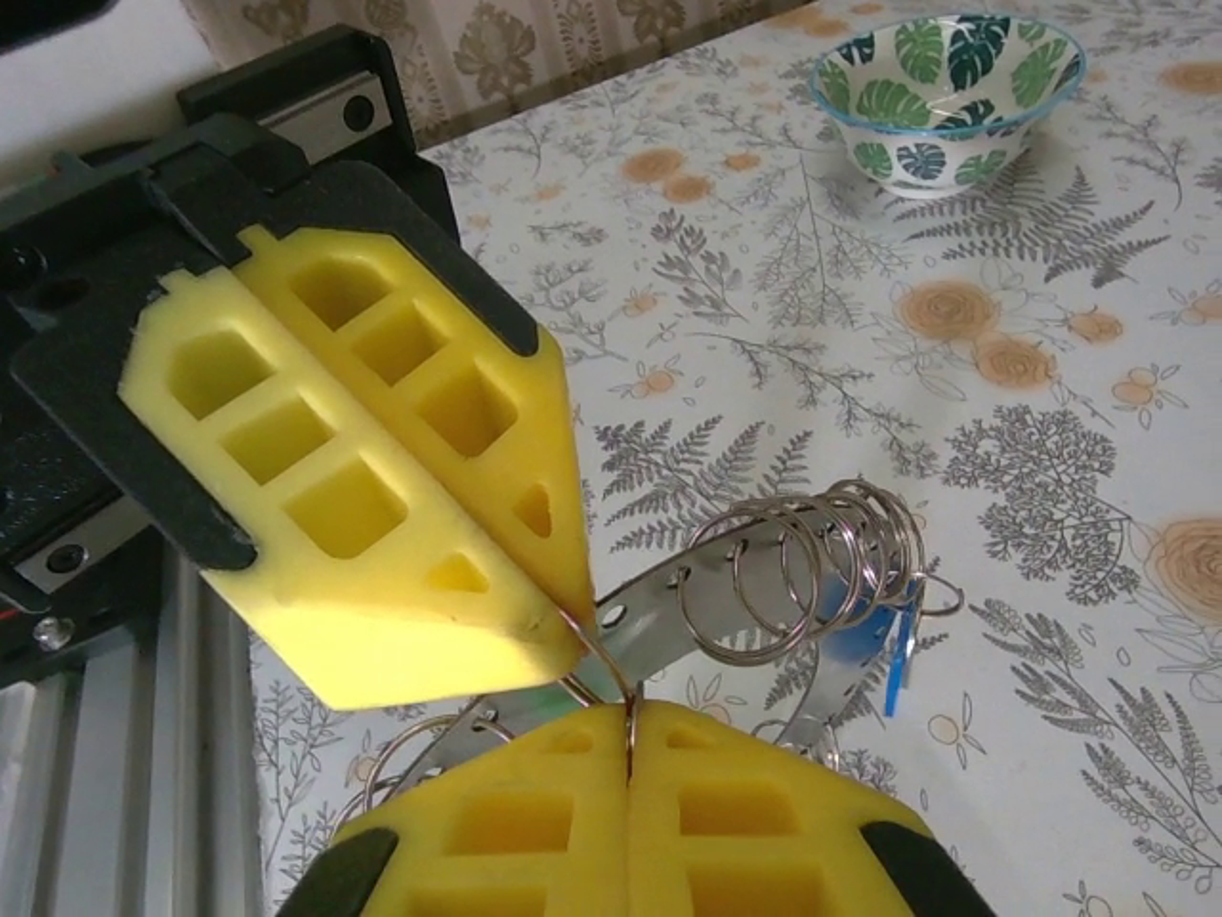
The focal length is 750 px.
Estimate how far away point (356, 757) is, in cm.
24.6
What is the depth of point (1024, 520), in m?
0.253
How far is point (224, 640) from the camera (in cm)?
29.6
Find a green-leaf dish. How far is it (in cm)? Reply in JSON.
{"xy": [936, 100], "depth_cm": 40.6}
